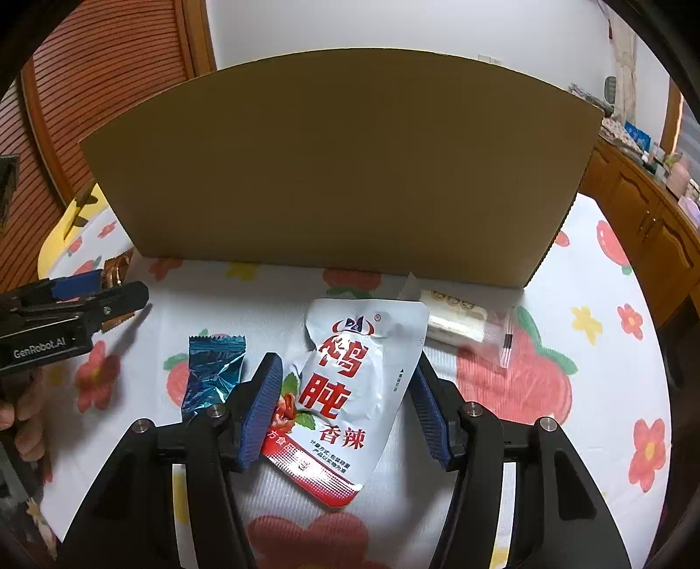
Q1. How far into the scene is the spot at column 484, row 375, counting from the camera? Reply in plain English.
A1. The spot at column 484, row 375 appears at a camera distance of 11.6 cm.

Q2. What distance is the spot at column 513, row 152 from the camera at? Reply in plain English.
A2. The picture puts the spot at column 513, row 152 at a depth of 8.4 cm.

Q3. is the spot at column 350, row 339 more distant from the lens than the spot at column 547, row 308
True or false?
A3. false

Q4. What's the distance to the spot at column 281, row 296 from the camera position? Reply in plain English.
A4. In camera coordinates, the spot at column 281, row 296 has a depth of 15.5 cm.

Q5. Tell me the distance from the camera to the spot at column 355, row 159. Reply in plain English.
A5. In this image, the depth of the spot at column 355, row 159 is roughly 10.4 cm.

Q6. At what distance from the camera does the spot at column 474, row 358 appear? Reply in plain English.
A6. In camera coordinates, the spot at column 474, row 358 has a depth of 12.3 cm.

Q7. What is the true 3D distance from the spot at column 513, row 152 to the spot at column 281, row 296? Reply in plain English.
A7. Taking depth into account, the spot at column 513, row 152 and the spot at column 281, row 296 are 14.1 cm apart.

